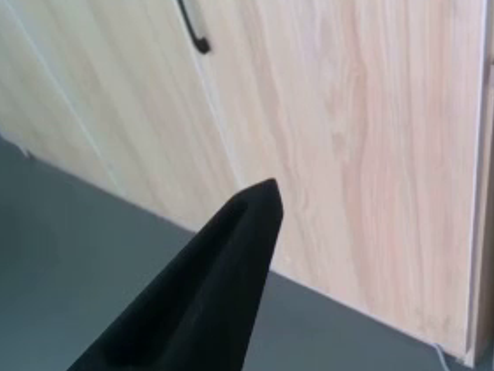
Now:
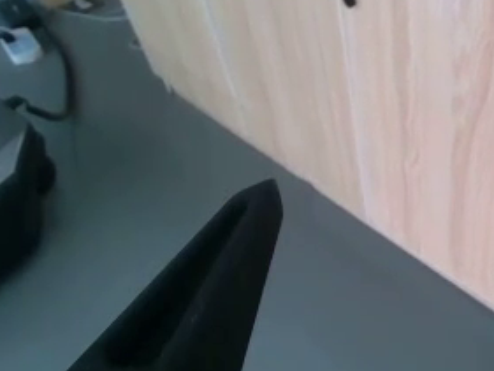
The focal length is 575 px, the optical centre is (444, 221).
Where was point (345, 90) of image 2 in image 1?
[217, 139]
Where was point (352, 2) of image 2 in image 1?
[205, 48]
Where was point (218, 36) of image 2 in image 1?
[67, 94]
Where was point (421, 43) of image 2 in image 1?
[287, 84]
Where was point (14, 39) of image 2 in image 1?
out of view
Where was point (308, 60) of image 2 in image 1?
[171, 112]
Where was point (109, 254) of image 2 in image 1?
out of view
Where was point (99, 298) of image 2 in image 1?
out of view
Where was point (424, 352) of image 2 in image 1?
out of view
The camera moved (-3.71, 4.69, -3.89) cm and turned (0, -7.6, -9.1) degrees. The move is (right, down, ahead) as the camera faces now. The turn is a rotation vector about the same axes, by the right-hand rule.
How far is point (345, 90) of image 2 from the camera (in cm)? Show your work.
Match in image 1: (217, 139)
Lens distortion: small
Corrected for the turn = (217, 139) rotated by (0, 7.6, 9.1) degrees = (316, 115)
Shift in x = 316 - 345 = -29 px
Pixels from centre = 316 - 444 = -128 px
Depth = (focal length * move right - pixels from centre * move ahead) / shift = (575 * (-3.71) - (-128) * (-3.89)) / (-29) = (-2133.25 - 497.92) / (-29) = -2631.17 / (-29) = 90.7 cm
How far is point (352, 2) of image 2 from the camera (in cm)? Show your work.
Match in image 1: (205, 48)
Lens distortion: small
Corrected for the turn = (205, 48) rotated by (0, 7.6, 9.1) degrees = (318, 27)
Shift in x = 318 - 352 = -34 px
Pixels from centre = 318 - 444 = -126 px
Depth = (focal length * move right - pixels from centre * move ahead) / shift = (575 * (-3.71) - (-126) * (-3.89)) / (-34) = (-2133.25 - 490.14) / (-34) = -2623.39 / (-34) = 77.2 cm
